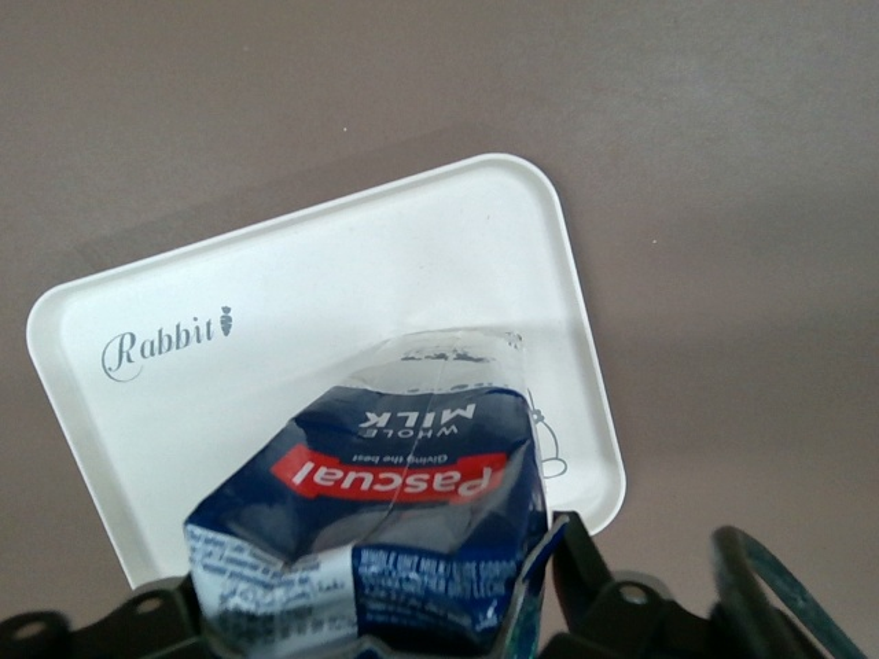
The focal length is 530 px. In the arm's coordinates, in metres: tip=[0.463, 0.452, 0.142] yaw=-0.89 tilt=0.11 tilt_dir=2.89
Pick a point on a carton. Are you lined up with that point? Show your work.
Carton: at (383, 508)
Going straight down, the gripper lands at: (442, 393)
Offset right in the picture ≈ 0.003 m
Offset up in the picture ≈ 0.034 m (measured in the arm's xy plane; from this camera angle, the point appears below the landing spot)
Picture right, in the arm's axes = (cos(yaw), sin(yaw)) = (cos(-0.89), sin(-0.89)) = (0.629, -0.777)
Picture up, in the arm's axes = (-sin(yaw), cos(yaw)) = (0.777, 0.629)
Move = offset right × picture right + offset up × picture up = 0.003 × (0.629, -0.777) + 0.034 × (0.777, 0.629) = (0.028, 0.019) m
New position = tip + move = (0.463, 0.452) + (0.028, 0.019) = (0.491, 0.471) m
Distance to move = √(0.028² + 0.019²) = 0.034 m
Lined up (within 0.02 m)? 0.034 ≥ 0.02, so no
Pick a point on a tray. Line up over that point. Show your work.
Tray: at (274, 315)
Going straight down, the gripper lands at: (442, 393)
Offset right in the picture ≈ -0.090 m
Offset up in the picture ≈ 0.047 m
Picture right, in the arm's axes = (cos(yaw), sin(yaw)) = (cos(-0.89), sin(-0.89)) = (0.629, -0.777)
Picture up, in the arm's axes = (-sin(yaw), cos(yaw)) = (0.777, 0.629)
Move = offset right × picture right + offset up × picture up = -0.090 × (0.629, -0.777) + 0.047 × (0.777, 0.629) = (-0.020, 0.099) m
New position = tip + move = (0.463, 0.452) + (-0.020, 0.099) = (0.443, 0.551) m
Distance to move = √((-0.020)² + 0.099²) = 0.101 m
Already lined up (within 0.02 m)? 0.101 ≥ 0.02, so no
